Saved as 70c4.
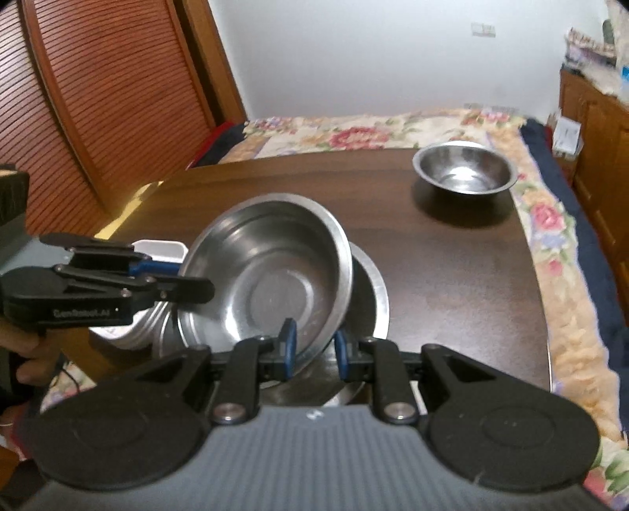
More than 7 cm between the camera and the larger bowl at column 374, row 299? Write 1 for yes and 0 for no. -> 1
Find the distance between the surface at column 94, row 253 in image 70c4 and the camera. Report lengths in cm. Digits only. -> 17.0
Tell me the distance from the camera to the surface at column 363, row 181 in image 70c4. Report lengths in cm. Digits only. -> 38.9
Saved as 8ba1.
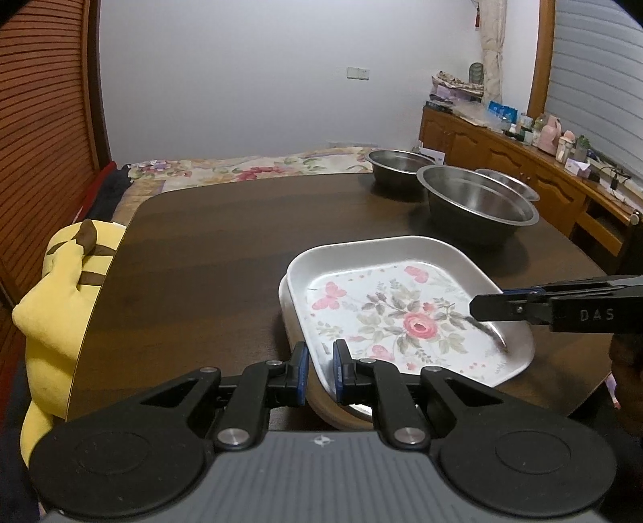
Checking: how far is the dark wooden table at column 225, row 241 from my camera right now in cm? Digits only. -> 32.5
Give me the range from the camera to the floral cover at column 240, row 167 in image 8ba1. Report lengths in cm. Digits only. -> 126.5
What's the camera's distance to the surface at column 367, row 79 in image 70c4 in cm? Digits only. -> 183.0
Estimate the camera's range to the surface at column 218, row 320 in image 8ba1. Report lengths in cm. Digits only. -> 23.6
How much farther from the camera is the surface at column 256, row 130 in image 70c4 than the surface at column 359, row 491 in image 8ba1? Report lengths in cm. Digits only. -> 136.1
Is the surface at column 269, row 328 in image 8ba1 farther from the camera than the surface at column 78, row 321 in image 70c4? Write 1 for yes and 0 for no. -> 1
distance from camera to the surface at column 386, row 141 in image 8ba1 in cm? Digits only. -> 223.4
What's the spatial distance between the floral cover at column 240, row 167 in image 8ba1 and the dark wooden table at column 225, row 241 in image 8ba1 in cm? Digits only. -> 108.5
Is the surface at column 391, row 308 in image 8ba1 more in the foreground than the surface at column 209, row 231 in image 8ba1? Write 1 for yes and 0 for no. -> 1
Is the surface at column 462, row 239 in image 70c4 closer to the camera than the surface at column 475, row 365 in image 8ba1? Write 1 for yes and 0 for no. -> 0
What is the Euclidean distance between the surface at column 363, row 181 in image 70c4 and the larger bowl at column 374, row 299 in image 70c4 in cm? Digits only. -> 26.0
